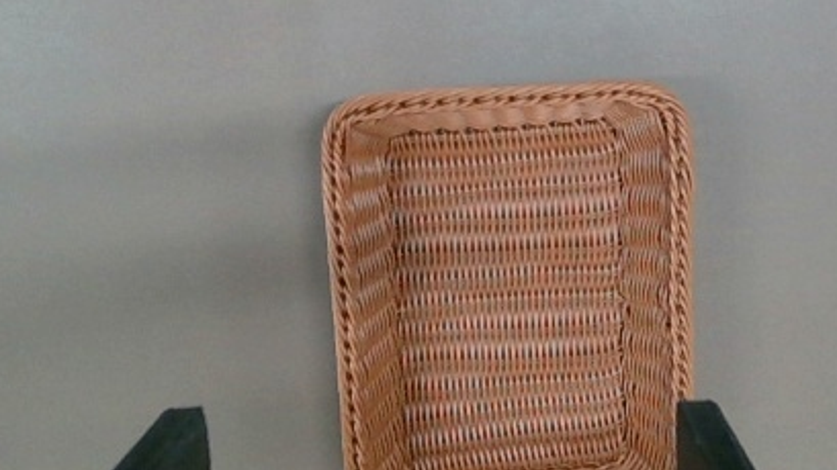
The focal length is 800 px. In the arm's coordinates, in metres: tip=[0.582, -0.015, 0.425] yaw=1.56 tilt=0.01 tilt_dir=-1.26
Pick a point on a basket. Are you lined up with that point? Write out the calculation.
Basket: at (512, 223)
Where the gripper would land: (479, 145)
Offset right in the picture ≈ 0.023 m
Offset up in the picture ≈ -0.058 m
Picture right, in the arm's axes = (cos(yaw), sin(yaw)) = (cos(1.56), sin(1.56)) = (0.011, 1.000)
Picture up, in the arm's axes = (-sin(yaw), cos(yaw)) = (-1.000, 0.011)
Move = offset right · picture right + offset up · picture up = 0.023 · (0.011, 1.000) + (-0.058) · (-1.000, 0.011) = (0.058, 0.022) m
Target = tip + move = (0.582, -0.015) + (0.058, 0.022) = (0.640, 0.007) m
Length of the move = √(0.058² + 0.022²) = 0.062 m
Lined up (within 0.02 m)? 0.062 ≥ 0.02, so no
